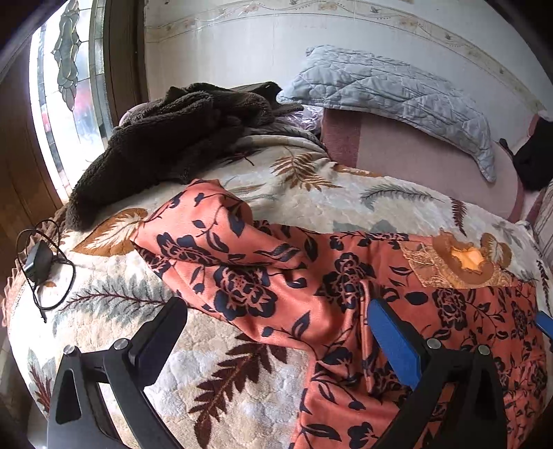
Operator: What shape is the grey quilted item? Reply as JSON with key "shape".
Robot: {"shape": "roughly rectangular"}
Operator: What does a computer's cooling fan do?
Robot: It moves air through the computer to keep its parts from overheating.
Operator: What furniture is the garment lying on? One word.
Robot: Bed
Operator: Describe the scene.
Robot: An orange garment with a dark floral pattern lies spread out on a bed with a leaf-patterned cover. A dark, fluffy fabric is bunched up at the back left, and a grey quilted item rests over something pink at the back right. Black gripper fingers reach in from the bottom of the view.
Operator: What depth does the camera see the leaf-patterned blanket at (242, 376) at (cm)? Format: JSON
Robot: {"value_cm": 15.0}
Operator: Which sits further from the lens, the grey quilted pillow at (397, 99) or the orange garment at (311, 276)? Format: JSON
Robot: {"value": "grey quilted pillow"}
